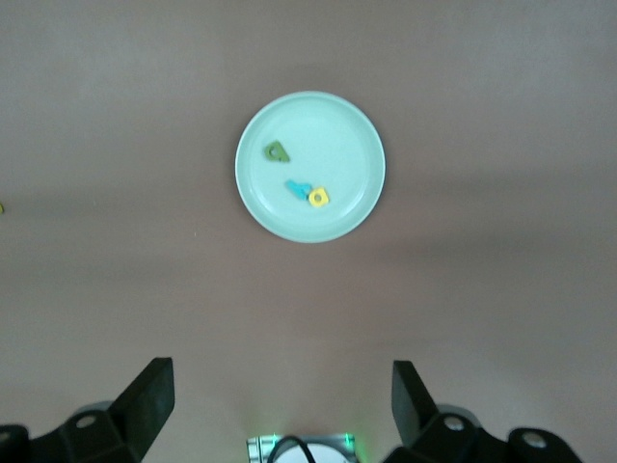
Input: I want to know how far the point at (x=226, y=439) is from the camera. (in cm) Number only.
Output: 67.1
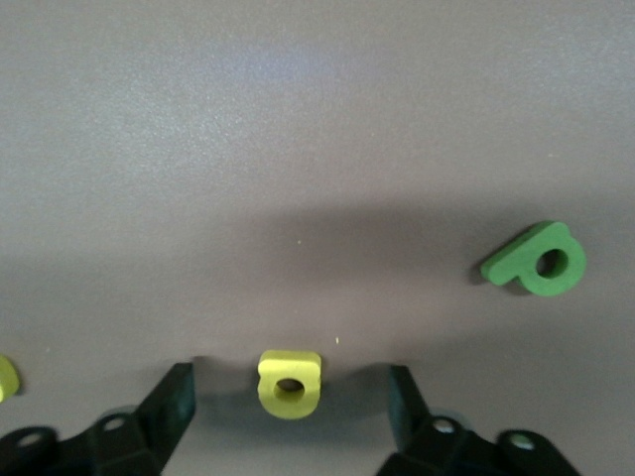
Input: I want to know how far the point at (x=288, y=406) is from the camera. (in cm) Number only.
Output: 15.0
